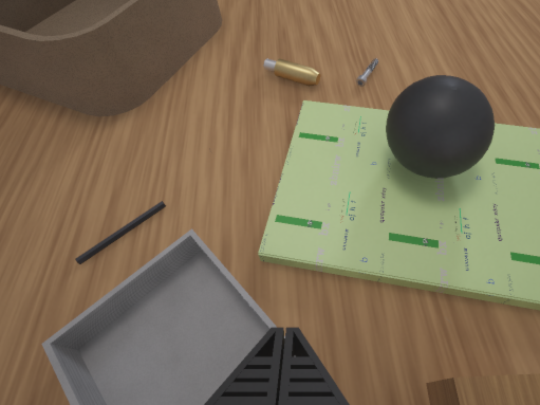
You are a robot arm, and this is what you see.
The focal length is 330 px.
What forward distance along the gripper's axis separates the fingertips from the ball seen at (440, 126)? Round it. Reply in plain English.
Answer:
Close to 4 inches.
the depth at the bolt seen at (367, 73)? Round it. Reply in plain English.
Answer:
The camera is 12 inches from the bolt seen at (367, 73).
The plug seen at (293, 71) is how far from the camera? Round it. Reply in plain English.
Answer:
Its depth is about 11 inches.
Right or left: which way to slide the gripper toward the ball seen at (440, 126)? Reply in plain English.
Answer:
My answer: right.
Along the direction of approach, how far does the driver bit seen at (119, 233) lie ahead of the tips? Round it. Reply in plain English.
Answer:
Around 4 inches forward.
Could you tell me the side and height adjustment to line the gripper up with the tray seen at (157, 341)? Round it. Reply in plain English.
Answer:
Approximately 3 inches to the left and 3 inches down.
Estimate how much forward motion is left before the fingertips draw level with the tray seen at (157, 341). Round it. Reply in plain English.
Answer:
2 inches forward.
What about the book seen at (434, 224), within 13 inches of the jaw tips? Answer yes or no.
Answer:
yes
